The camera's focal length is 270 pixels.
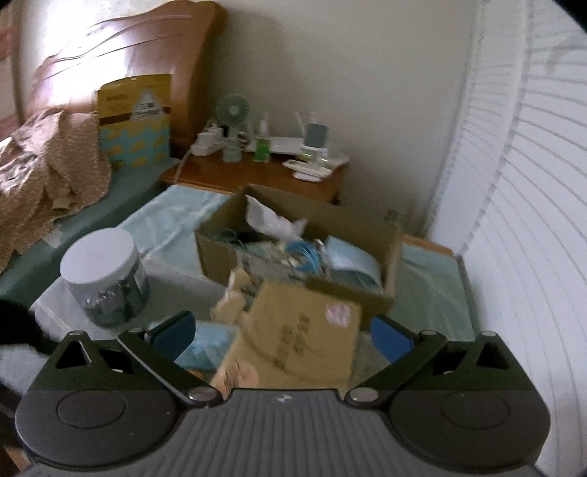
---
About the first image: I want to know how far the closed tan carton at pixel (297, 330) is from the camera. 8.3 inches
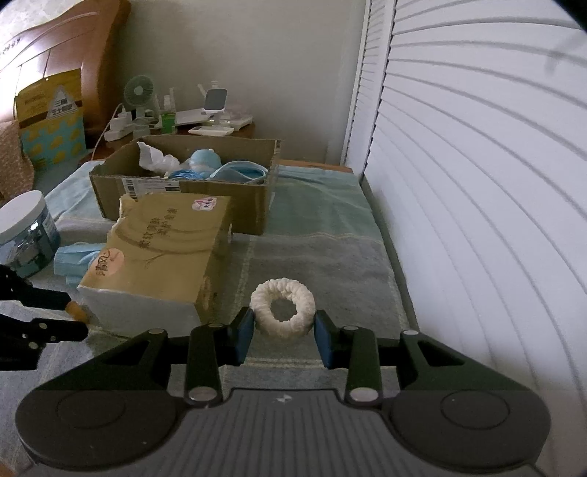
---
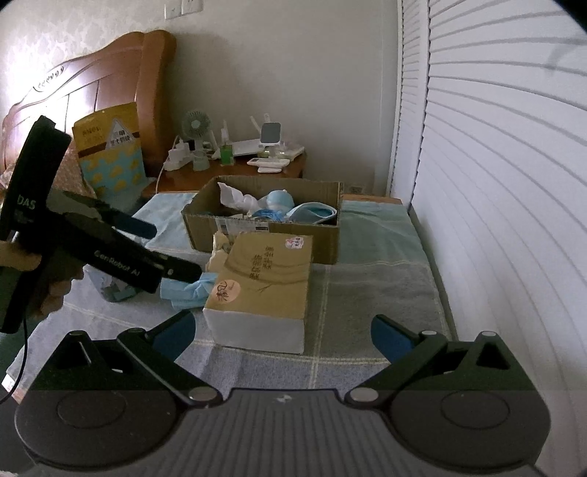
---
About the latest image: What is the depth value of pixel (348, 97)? 33.8 inches
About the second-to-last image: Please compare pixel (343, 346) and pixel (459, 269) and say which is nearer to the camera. Pixel (343, 346)
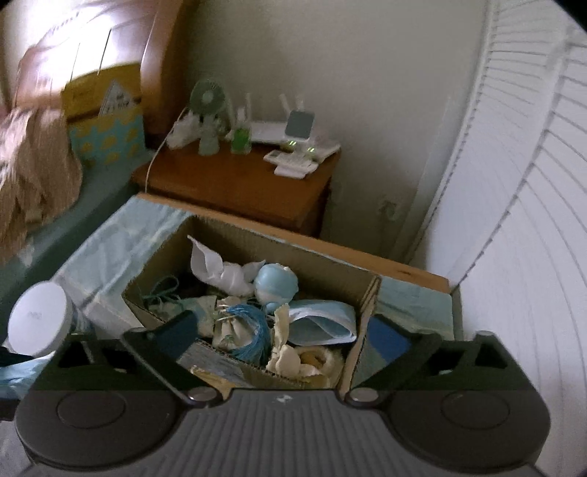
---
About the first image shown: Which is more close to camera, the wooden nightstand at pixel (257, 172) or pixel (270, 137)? The wooden nightstand at pixel (257, 172)
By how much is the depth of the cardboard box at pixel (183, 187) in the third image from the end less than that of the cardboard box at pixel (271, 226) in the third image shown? 3.4 inches
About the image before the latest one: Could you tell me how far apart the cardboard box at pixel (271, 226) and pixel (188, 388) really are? 11.7 inches
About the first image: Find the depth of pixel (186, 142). 32.7 inches
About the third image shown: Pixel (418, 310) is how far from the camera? 11.4 inches
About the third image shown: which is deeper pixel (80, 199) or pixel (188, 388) Pixel (80, 199)
